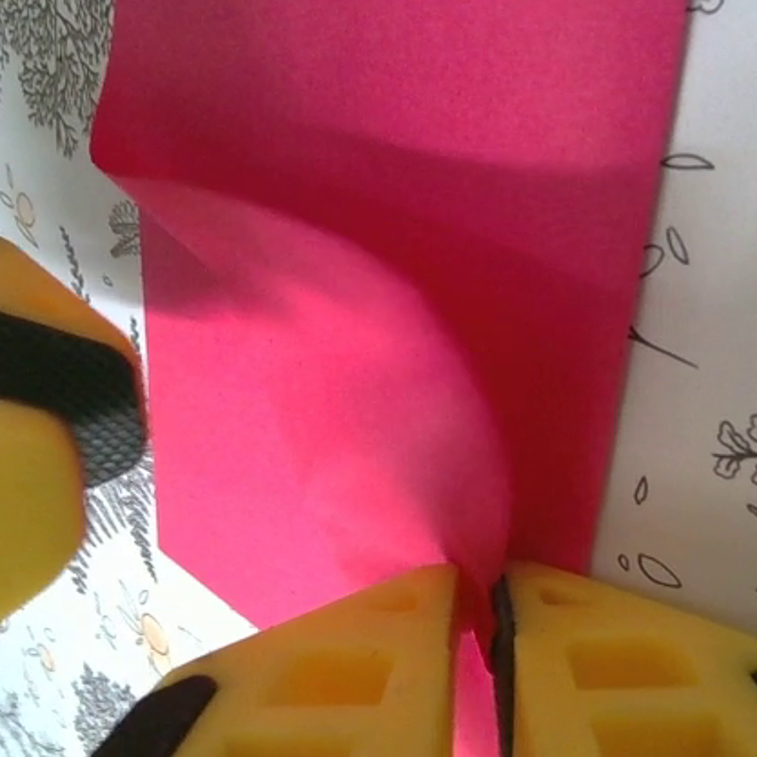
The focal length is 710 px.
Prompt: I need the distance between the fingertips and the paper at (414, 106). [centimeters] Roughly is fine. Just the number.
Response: 6

